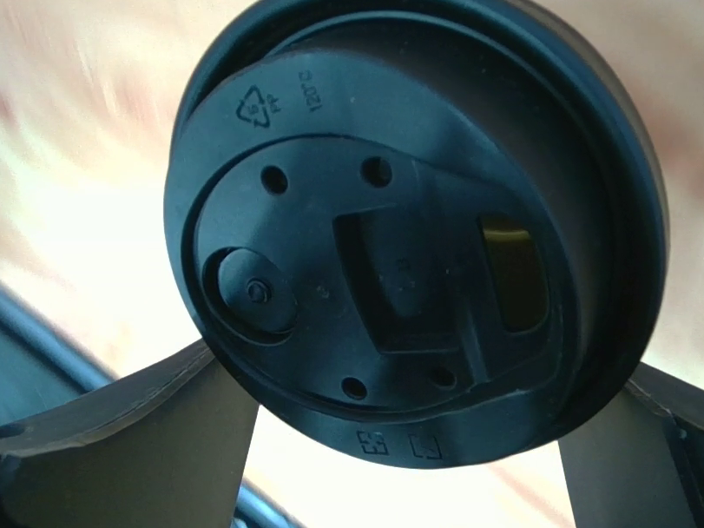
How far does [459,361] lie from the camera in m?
0.089

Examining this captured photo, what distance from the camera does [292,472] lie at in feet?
0.958

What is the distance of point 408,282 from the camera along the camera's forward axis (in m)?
0.088

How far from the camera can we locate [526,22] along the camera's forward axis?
74 mm

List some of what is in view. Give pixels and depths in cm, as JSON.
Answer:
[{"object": "lid", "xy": [404, 200], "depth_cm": 8.0}]

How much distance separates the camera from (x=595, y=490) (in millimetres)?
103

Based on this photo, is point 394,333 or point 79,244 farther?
point 79,244

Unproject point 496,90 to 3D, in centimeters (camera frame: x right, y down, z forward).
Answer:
(1.9, -2.3, 7.4)

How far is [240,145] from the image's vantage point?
3.40 inches

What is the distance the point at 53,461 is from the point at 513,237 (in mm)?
63

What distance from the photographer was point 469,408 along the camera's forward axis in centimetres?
9.2

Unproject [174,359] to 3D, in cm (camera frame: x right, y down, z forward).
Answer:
(-3.4, 1.9, 11.4)

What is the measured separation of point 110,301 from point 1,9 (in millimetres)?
136

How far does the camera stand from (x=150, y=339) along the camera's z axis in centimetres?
29.4

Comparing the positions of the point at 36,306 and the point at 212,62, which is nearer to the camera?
the point at 212,62

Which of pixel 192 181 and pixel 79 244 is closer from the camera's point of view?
pixel 192 181

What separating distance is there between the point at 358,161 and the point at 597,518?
3.20 inches

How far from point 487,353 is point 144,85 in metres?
0.189
